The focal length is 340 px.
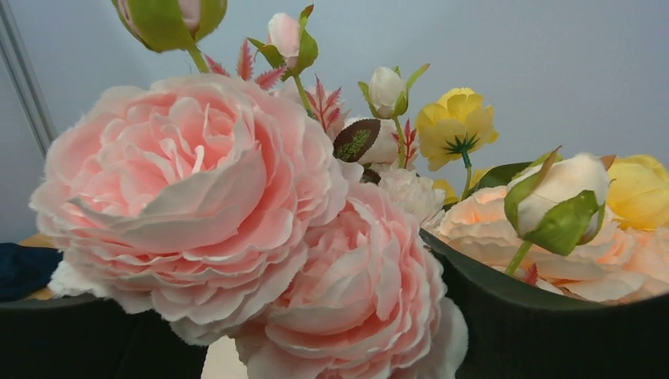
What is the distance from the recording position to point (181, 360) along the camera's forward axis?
10.0 cm

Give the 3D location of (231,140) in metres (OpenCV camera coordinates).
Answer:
(-0.022, -0.010, 0.073)

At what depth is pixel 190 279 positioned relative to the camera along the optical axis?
0.218 feet

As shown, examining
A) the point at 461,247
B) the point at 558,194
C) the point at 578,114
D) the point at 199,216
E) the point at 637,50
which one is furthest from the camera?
the point at 578,114

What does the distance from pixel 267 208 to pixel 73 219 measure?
0.128 ft

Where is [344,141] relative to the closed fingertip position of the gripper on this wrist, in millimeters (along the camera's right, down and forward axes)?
(13, -46, 49)

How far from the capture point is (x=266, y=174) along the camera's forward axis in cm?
7.5

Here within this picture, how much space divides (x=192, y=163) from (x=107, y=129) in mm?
25

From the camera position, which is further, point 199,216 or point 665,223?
point 665,223

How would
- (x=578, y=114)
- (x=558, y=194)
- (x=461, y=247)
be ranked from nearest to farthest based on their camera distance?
1. (x=558, y=194)
2. (x=461, y=247)
3. (x=578, y=114)

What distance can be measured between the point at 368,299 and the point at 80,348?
0.055m

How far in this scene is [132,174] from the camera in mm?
74

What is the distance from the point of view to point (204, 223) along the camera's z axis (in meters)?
0.068

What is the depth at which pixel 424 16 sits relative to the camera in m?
0.356

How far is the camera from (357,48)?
400 millimetres

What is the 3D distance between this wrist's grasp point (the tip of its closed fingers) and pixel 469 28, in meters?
0.304

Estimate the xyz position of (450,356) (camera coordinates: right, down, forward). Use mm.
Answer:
(31, 43, 86)

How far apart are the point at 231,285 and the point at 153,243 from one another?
17 millimetres

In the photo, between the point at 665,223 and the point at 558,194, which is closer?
the point at 558,194

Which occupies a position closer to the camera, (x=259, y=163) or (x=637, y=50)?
(x=259, y=163)

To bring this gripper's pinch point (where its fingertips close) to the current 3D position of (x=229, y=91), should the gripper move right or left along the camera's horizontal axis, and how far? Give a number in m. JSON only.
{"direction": "left", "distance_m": 0.018}

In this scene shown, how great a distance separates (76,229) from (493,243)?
129 millimetres

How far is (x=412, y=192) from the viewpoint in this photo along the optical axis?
201 millimetres

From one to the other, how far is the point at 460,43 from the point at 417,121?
18.1 centimetres

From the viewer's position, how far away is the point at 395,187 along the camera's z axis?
0.666 feet

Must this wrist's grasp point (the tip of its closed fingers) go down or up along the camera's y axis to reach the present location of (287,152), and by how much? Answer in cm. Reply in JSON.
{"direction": "up", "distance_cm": 2.7}

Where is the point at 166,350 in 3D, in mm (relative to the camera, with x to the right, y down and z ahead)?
(-45, 44, 91)
